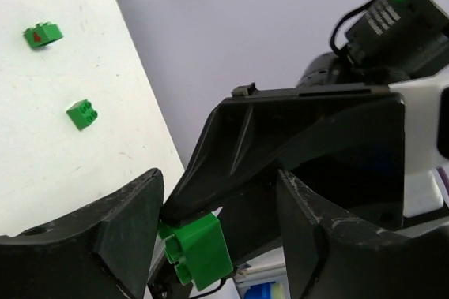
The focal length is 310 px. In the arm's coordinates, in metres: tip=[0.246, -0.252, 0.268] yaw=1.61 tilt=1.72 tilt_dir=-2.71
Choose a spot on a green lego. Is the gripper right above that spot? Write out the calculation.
Green lego: pixel (194, 246)
Spot straight below the gripper: (219, 175)
Error right in the image ≈ 0.012 m (as if seen from straight overhead; perspective puts the point's pixel left of the landing spot)
Error up in the image ≈ -0.029 m
Image right, in the arm's axes = (cos(yaw), sin(yaw)) = (cos(1.61), sin(1.61)) = (-0.039, 0.999)
Image up, in the arm's axes = (-sin(yaw), cos(yaw)) = (-0.999, -0.039)
Move = error right × image right + error up × image up = 0.012 × (-0.039, 0.999) + (-0.029) × (-0.999, -0.039) = (0.029, 0.013) m
New position = tip + move = (0.246, -0.252) + (0.029, 0.013) = (0.275, -0.239) m
Distance to move = √(0.029² + 0.013²) = 0.032 m
Lined up (within 0.02 m)? 0.032 ≥ 0.02, so no
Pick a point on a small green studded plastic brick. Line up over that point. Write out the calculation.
Small green studded plastic brick: pixel (82, 114)
Spot straight below the gripper: (219, 175)
Error right in the image ≈ -0.001 m
Error up in the image ≈ 0.281 m
Image right, in the arm's axes = (cos(yaw), sin(yaw)) = (cos(1.61), sin(1.61)) = (-0.039, 0.999)
Image up, in the arm's axes = (-sin(yaw), cos(yaw)) = (-0.999, -0.039)
Move = error right × image right + error up × image up = -0.001 × (-0.039, 0.999) + 0.281 × (-0.999, -0.039) = (-0.281, -0.012) m
New position = tip + move = (0.246, -0.252) + (-0.281, -0.012) = (-0.035, -0.264) m
Distance to move = √((-0.281)² + (-0.012)²) = 0.281 m
Lined up already (within 0.02 m)? 0.281 ≥ 0.02, so no
